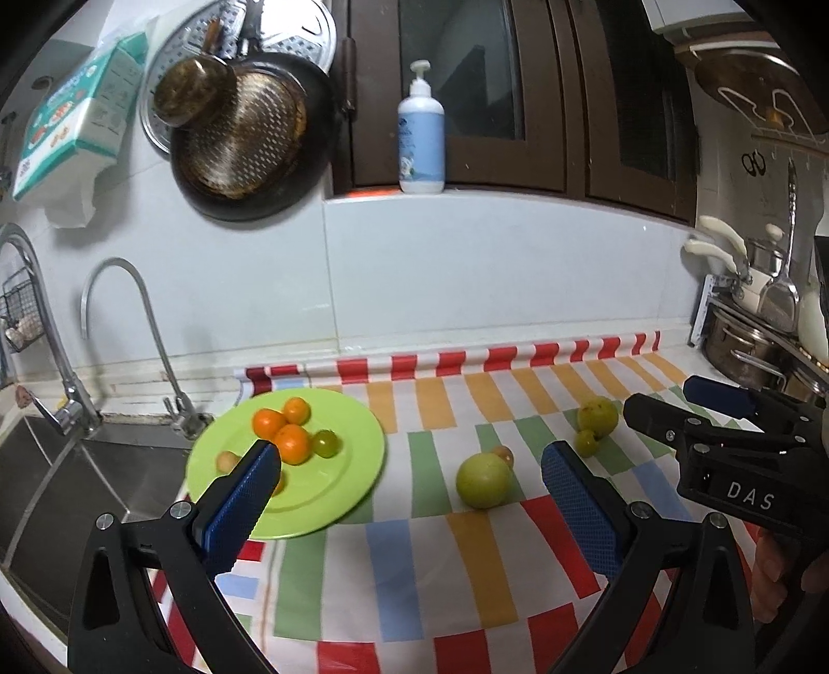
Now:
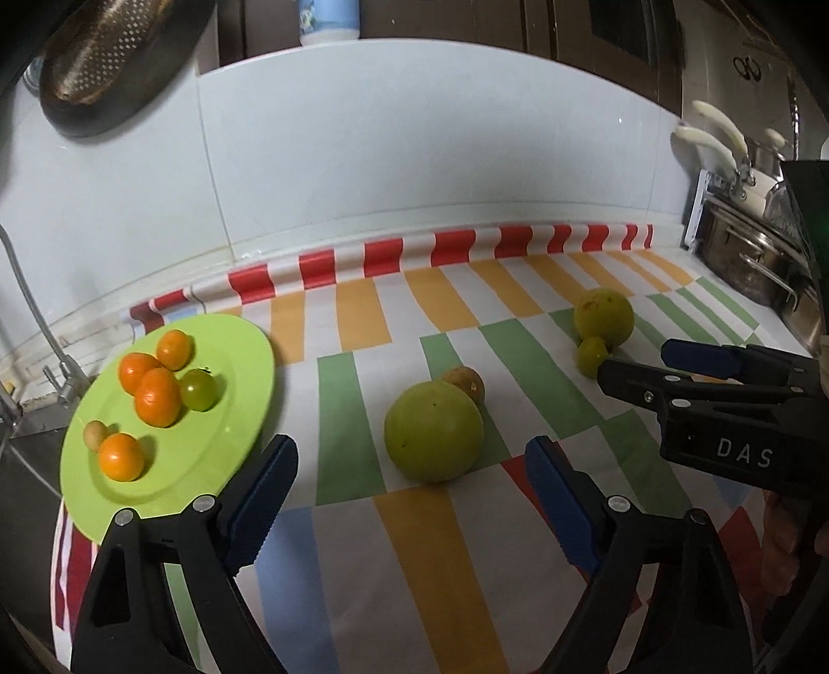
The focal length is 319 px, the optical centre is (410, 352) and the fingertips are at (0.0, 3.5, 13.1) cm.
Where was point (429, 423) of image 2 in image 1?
[481, 474]
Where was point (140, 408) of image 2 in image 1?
[281, 450]
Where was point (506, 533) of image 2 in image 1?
[519, 539]
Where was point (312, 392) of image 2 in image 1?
[405, 454]
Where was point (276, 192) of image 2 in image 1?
[379, 307]
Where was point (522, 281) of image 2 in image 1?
[546, 386]
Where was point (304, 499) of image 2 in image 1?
[403, 514]
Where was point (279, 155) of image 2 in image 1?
[384, 280]
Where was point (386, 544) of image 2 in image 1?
[452, 541]
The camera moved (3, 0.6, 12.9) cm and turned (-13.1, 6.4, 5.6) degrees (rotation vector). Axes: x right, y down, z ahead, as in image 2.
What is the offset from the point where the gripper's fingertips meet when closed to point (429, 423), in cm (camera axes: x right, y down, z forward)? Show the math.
In image 1: (481, 474)
Lens distortion: too large to triangulate
Estimated depth ≈ 13.5 cm
Right of the camera = (x − centre x) × depth ÷ focal length = (429 − 410) × 13.5 ÷ 319 = 0.8 cm
Down from the camera = (y − centre y) × depth ÷ focal length = (423 − 352) × 13.5 ÷ 319 = 3.0 cm
From the fingertips = (right, down, depth) − fingertips = (0.8, 3.0, 13.5) − (0.0, 3.5, 13.1) = (0.8, -0.5, 0.4) cm
Between the fingers? maybe
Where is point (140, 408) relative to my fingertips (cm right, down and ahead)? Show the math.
In image 1: (281, 450)
Lens distortion: too large to triangulate
Estimated depth ≈ 15.5 cm
Right of the camera ≈ -18.2 cm
Down from the camera ≈ 3.8 cm
From the fingertips = (right, down, depth) − fingertips = (-18.2, 3.8, 15.5) − (0.0, 3.5, 13.1) = (-18.2, 0.3, 2.4) cm
Between the fingers? no
